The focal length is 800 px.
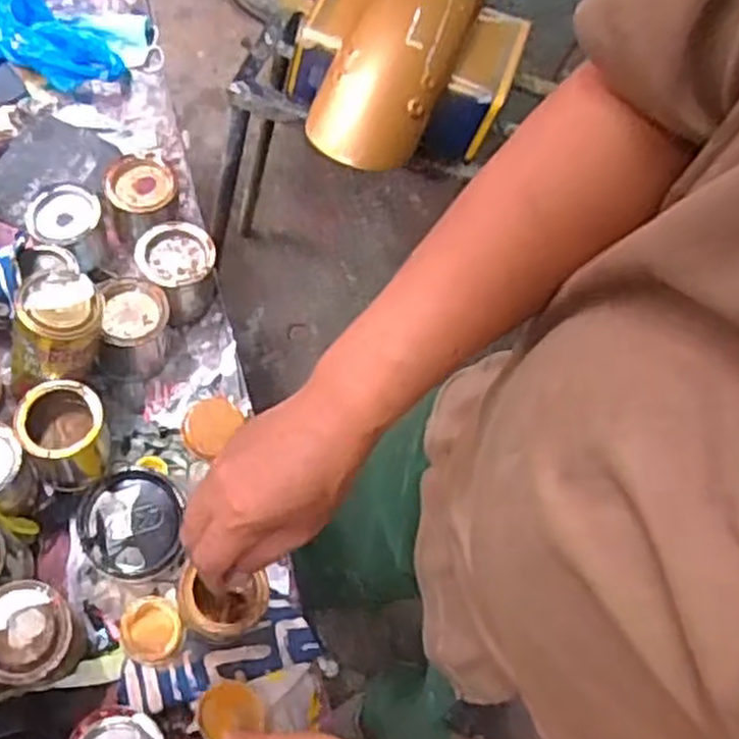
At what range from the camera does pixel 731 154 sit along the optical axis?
35.6 cm

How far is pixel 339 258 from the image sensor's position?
63.07 inches

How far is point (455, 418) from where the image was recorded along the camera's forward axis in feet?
2.084

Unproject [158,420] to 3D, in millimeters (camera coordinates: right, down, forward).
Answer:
(-196, 47, 702)

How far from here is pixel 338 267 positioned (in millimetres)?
1602

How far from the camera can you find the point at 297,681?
2.096 feet

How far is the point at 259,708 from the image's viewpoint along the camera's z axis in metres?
0.622

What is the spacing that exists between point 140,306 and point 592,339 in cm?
42.5

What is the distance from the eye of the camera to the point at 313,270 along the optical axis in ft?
5.202

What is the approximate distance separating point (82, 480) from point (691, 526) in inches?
19.13

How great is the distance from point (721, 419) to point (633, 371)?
4.4 cm

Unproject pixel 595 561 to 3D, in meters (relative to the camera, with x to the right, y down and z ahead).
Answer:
(0.092, 0.084, 0.379)

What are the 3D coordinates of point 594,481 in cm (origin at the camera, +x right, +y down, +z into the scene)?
(9.3, 5.0, 38.6)

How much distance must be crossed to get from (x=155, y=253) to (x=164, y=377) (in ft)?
0.386

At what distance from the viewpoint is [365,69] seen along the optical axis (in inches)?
35.78

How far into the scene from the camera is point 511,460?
0.445 meters

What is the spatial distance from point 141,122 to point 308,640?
22.45 inches
